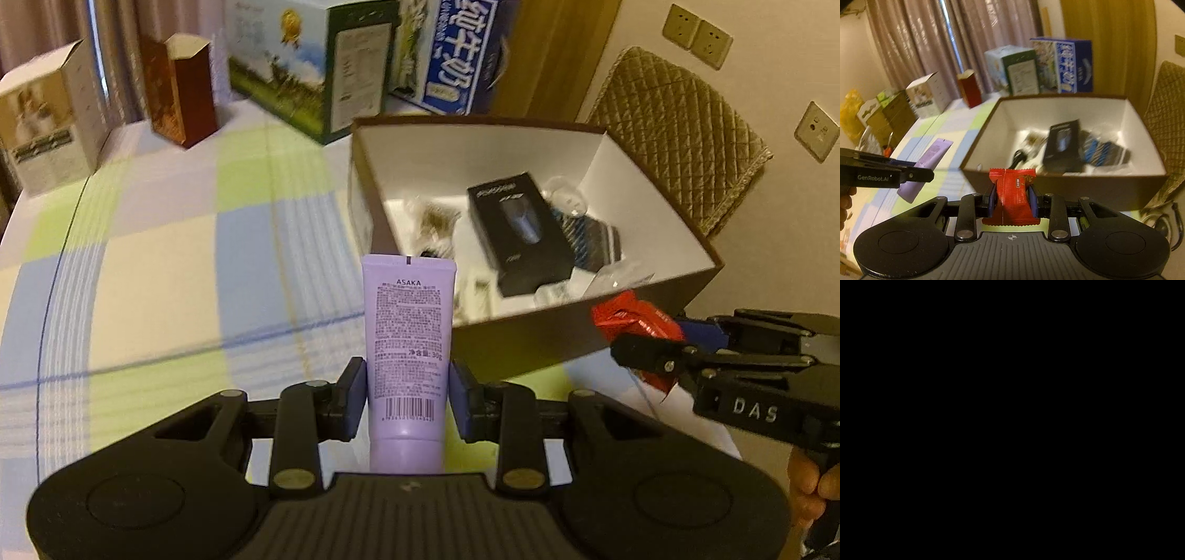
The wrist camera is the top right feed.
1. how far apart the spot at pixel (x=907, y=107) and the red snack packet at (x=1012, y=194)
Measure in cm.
161.8 cm
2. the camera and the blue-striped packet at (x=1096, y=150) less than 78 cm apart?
Yes
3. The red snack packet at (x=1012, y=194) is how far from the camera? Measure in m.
0.128 m
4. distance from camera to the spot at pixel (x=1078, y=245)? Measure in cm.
4.9 cm
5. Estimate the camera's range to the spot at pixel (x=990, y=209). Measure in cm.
9.9 cm
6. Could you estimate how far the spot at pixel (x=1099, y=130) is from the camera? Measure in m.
0.409 m
